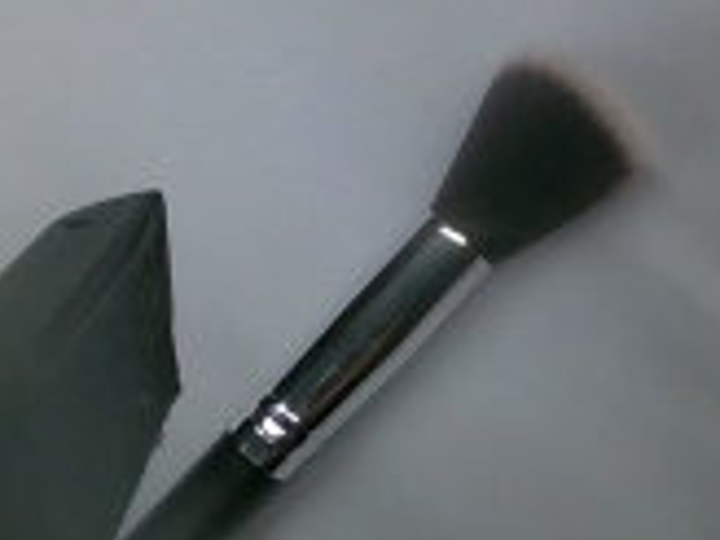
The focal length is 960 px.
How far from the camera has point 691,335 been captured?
144 mm

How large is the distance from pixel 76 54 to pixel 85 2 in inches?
0.42

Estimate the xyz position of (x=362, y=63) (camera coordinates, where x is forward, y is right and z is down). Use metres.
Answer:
(0.164, 0.001, -0.036)

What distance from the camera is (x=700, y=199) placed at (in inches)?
5.75

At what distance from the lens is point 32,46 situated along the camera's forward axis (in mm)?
182

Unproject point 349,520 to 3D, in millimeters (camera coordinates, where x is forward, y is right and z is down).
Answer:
(153, -1, 39)

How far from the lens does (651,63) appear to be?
0.151m

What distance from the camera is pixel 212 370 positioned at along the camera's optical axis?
162 mm

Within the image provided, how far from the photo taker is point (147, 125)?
0.567 ft

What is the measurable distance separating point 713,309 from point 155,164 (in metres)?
0.097

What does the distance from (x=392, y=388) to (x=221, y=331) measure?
31mm

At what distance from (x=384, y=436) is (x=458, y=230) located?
0.035 meters

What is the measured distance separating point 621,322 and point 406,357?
3.4cm

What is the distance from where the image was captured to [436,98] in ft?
0.523

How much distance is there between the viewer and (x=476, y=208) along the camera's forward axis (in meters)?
0.143

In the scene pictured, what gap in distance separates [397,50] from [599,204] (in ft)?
0.144

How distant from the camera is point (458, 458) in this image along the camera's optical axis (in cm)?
15.0

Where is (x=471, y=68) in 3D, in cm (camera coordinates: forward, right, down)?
(15.9, 1.9, -3.4)
